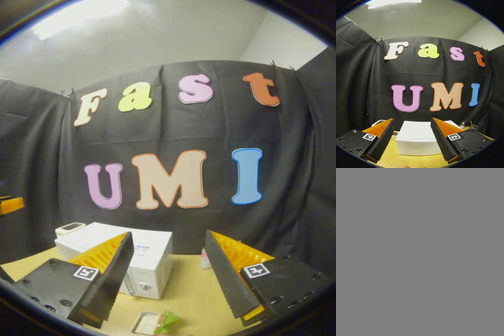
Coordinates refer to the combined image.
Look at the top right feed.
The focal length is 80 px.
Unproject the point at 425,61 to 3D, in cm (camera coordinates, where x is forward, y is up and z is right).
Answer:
(71.1, 25.1, 5.5)

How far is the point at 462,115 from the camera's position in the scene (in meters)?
0.638

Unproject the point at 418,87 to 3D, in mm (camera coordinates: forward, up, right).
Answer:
(646, -38, -9)

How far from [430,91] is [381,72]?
21.42 inches

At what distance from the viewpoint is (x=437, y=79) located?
660mm

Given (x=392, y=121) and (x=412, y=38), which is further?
(x=412, y=38)

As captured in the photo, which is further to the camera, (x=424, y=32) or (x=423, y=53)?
(x=424, y=32)

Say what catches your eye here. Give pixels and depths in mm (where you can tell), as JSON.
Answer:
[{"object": "bottle", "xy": [462, 125], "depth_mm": 590}, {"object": "white microwave oven", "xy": [417, 140], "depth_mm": 270}, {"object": "wooden table", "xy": [407, 161]}]

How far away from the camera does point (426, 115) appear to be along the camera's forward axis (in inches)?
24.31

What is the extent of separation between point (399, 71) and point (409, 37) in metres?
0.620

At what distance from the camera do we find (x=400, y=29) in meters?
1.035

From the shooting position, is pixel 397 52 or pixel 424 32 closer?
pixel 397 52

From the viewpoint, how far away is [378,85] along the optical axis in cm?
67.3

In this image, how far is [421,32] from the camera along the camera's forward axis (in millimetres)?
1354

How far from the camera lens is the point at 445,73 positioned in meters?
0.675

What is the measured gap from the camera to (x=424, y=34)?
4.462 ft

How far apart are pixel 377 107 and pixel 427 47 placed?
0.920 metres

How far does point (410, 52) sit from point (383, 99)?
63.8cm
